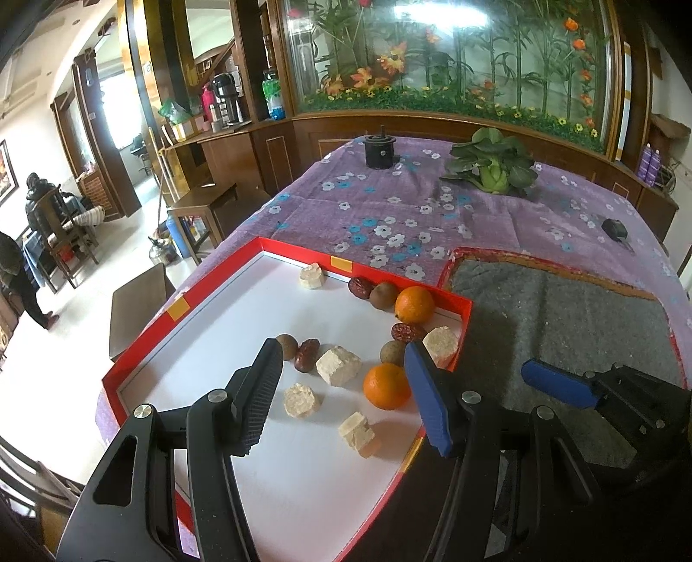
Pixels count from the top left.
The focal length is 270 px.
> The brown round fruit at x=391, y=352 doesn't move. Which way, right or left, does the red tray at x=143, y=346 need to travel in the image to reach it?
right
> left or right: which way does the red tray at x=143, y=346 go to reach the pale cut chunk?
right
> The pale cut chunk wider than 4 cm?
nope
